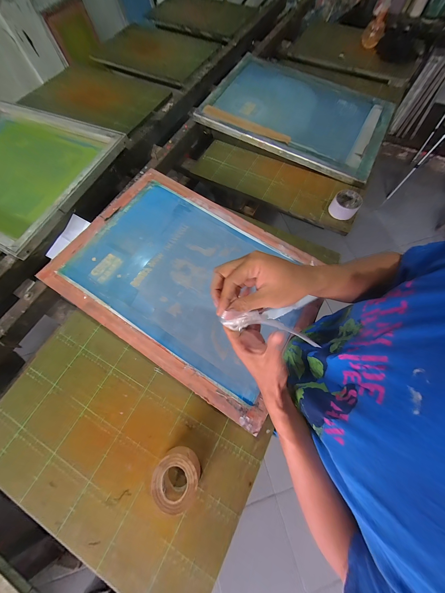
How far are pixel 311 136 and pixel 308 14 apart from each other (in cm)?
134.4

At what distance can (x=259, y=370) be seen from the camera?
0.289 m

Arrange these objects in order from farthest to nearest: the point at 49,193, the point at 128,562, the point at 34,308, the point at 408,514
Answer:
the point at 49,193
the point at 34,308
the point at 128,562
the point at 408,514

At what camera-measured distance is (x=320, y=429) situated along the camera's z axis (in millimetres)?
250

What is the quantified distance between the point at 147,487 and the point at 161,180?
79.7 cm

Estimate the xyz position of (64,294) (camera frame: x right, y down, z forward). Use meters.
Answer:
(-0.402, -0.005, 0.514)

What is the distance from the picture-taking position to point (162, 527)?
15.72 inches

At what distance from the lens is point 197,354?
18.87 inches

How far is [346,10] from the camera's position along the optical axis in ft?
4.574

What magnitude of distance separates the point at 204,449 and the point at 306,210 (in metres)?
0.735

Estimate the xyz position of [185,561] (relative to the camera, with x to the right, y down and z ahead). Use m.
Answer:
(-0.069, 0.499, 0.380)

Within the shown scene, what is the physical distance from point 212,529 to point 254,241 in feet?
2.148

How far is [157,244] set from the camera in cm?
57.1

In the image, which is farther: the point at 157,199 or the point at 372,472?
the point at 157,199

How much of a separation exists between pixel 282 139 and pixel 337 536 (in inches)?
39.09

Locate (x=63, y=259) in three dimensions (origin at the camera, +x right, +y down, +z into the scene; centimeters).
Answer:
(-43.3, -10.0, 55.0)

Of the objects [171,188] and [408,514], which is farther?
[171,188]

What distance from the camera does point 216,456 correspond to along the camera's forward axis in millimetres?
436

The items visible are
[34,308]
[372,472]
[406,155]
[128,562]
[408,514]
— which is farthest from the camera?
[406,155]

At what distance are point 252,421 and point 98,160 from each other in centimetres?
87.3

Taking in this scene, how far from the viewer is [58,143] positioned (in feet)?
2.372

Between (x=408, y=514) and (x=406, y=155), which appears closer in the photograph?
(x=408, y=514)

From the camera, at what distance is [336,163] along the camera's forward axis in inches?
27.14
